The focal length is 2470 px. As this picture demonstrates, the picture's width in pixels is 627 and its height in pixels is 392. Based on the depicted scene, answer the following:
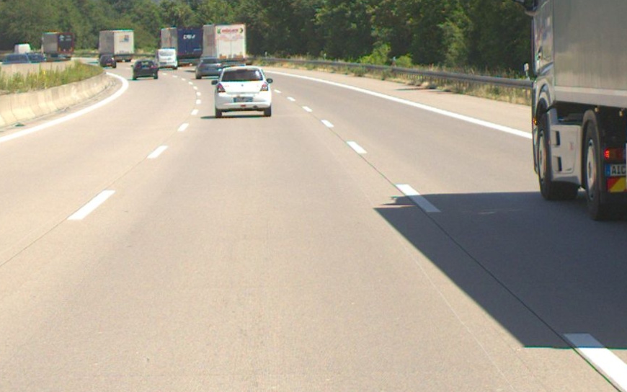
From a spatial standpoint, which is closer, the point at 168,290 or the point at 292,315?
the point at 292,315

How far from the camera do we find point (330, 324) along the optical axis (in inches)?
561

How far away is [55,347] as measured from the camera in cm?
1327

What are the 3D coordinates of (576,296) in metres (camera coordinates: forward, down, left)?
(15.73, 0.63, -1.67)

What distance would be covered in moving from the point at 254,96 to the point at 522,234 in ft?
165

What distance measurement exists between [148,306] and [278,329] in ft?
5.20

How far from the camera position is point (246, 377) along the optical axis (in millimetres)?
11962

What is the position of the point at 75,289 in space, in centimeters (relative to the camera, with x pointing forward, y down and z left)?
(1675, 63, 161)

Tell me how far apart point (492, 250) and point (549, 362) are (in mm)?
7040

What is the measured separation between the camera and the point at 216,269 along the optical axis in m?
18.2

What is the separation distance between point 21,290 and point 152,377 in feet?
16.4

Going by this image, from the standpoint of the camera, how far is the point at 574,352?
1273cm

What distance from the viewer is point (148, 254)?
1985cm

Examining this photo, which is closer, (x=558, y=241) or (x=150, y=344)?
(x=150, y=344)

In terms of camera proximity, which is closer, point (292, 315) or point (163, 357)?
point (163, 357)

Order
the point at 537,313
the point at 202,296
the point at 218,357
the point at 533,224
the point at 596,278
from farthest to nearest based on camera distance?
the point at 533,224
the point at 596,278
the point at 202,296
the point at 537,313
the point at 218,357

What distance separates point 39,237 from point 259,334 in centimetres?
872

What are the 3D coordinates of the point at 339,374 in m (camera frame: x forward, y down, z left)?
(12.03, 0.86, -0.12)

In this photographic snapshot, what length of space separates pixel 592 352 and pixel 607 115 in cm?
1249

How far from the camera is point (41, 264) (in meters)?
19.0

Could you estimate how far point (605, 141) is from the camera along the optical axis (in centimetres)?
2429

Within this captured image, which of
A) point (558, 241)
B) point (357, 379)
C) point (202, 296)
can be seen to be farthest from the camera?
point (558, 241)

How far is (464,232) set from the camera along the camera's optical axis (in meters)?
21.6
